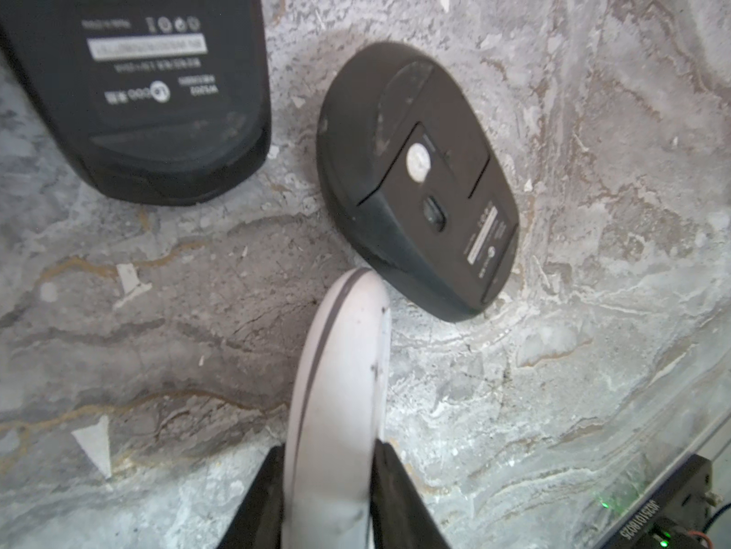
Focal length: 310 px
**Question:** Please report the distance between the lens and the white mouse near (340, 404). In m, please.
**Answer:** 0.075 meters

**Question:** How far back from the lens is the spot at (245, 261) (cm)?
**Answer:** 10.0 centimeters

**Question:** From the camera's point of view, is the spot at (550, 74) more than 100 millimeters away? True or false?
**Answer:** true

